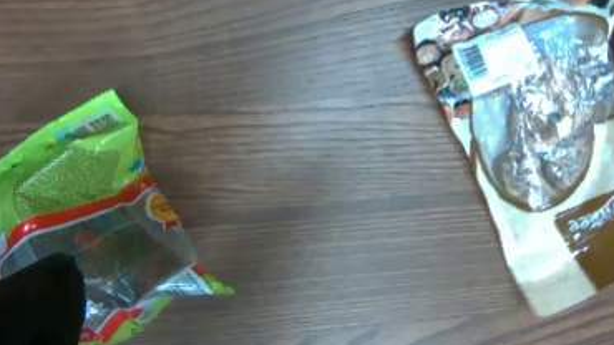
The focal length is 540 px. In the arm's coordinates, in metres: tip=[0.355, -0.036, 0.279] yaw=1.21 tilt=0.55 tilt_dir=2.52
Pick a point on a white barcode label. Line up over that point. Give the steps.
White barcode label: at (500, 53)
Going straight down, the gripper lands at: (293, 171)
Gap right in the image ≈ 0.139 m
Gap up in the image ≈ 0.082 m
Image right, in the arm's axes = (cos(yaw), sin(yaw)) = (cos(1.21), sin(1.21)) = (0.353, 0.936)
Image up, in the arm's axes = (-sin(yaw), cos(yaw)) = (-0.936, 0.353)
Move = gap right * image right + gap up * image up = 0.139 * (0.353, 0.936) + 0.082 * (-0.936, 0.353) = (-0.028, 0.159) m
Goal = tip + move = (0.355, -0.036) + (-0.028, 0.159) = (0.327, 0.123) m
Distance to move = sqrt((-0.028)^2 + 0.159^2) = 0.161 m
Lined up before moving (within 0.02 m)? 0.161 >= 0.02, so no
